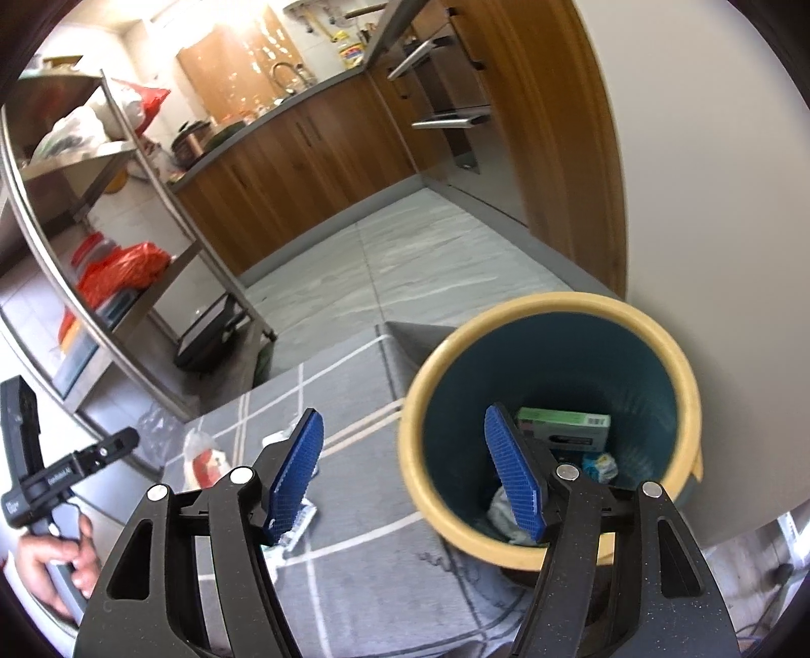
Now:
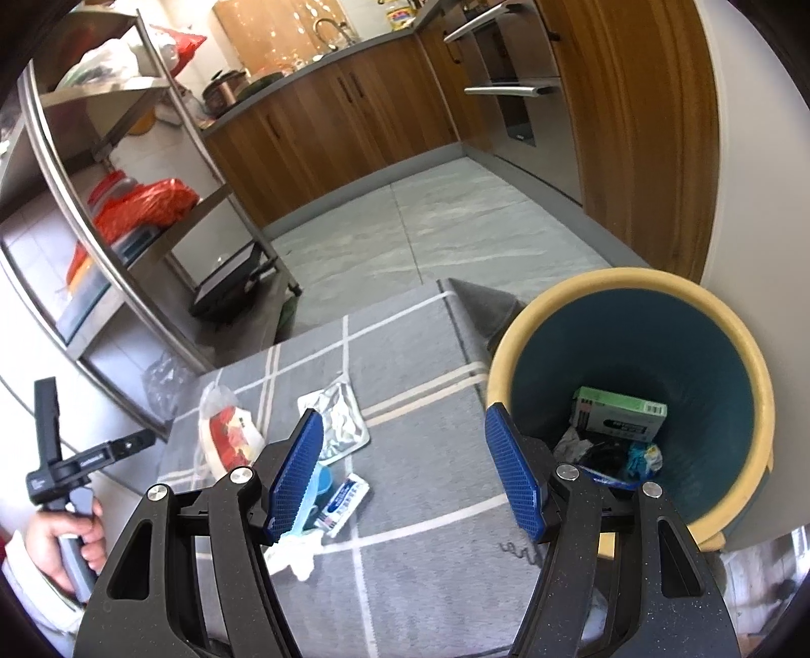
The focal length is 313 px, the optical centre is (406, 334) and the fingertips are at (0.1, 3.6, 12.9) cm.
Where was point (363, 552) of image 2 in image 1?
[315, 563]
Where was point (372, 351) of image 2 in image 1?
[321, 394]
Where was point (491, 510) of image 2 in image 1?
[411, 525]
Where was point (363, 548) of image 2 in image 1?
[314, 559]
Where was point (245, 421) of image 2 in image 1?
[221, 461]
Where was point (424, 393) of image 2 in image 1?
[359, 428]
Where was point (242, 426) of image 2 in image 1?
[219, 465]
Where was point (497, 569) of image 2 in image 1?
[417, 575]
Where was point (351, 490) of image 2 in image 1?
[302, 512]
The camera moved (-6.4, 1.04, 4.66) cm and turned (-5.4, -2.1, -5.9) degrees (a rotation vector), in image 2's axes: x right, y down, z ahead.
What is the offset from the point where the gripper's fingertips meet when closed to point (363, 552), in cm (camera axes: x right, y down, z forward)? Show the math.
In image 1: (315, 563)
Lens distortion: too large to triangulate
Depth ≈ 20.2 cm
Right of the camera ≈ -3.4 cm
Down from the camera ≈ 17.3 cm
Offset = (right, down, depth) - fingertips = (-3.4, 17.3, 20.2) - (0.1, 3.6, 12.9) = (-3.5, 13.7, 7.3) cm
If I closed now, would that point be between the fingertips? no
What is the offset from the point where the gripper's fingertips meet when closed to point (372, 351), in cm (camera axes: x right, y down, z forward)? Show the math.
In image 1: (321, 394)
Lens distortion: too large to triangulate
Depth ≈ 35.8 cm
Right of the camera = (x - centre x) · depth / focal length = (372 - 406) · 35.8 / 313 = -3.9 cm
Down from the camera = (y - centre y) · depth / focal length = (351 - 334) · 35.8 / 313 = 1.9 cm
Offset = (right, down, depth) - fingertips = (-3.9, 1.9, 35.8) - (0.1, 3.6, 12.9) = (-4.0, -1.7, 22.9) cm
If I closed now, would that point be between the fingertips? no
